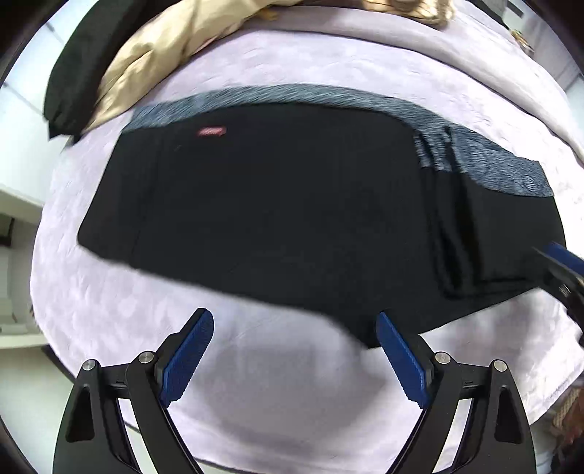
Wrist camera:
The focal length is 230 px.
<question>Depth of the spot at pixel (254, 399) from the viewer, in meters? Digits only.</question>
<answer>0.130</answer>
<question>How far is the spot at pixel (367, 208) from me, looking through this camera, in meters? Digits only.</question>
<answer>0.140</answer>
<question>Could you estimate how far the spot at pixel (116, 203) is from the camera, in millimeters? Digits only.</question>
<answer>161</answer>
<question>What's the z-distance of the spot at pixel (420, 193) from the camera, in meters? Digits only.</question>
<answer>0.140</answer>
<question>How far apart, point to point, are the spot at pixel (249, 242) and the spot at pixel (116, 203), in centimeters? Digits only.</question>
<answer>14.4</answer>
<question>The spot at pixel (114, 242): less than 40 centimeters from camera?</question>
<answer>yep</answer>
